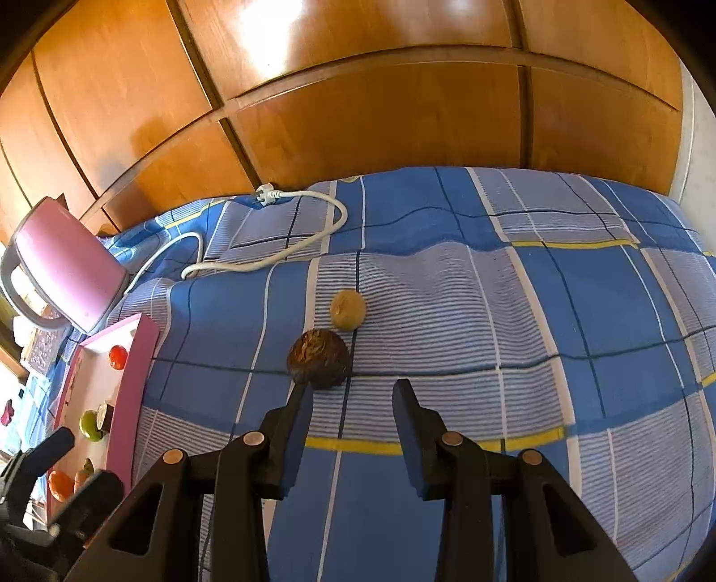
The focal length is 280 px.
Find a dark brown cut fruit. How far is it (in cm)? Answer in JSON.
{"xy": [319, 358], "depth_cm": 16.4}
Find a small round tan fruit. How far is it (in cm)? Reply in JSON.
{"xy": [347, 305], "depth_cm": 18.6}
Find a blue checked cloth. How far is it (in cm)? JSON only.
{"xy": [545, 310], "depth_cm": 15.6}
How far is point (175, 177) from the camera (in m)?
0.342
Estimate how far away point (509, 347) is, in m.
0.151
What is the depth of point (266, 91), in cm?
24.9
